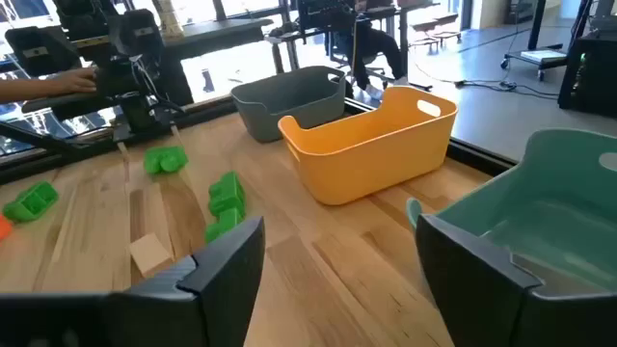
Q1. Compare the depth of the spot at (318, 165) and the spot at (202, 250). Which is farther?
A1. spot at (318, 165)

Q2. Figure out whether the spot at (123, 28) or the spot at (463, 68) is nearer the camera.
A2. spot at (123, 28)

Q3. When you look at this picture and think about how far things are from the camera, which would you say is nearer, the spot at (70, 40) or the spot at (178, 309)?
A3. spot at (178, 309)

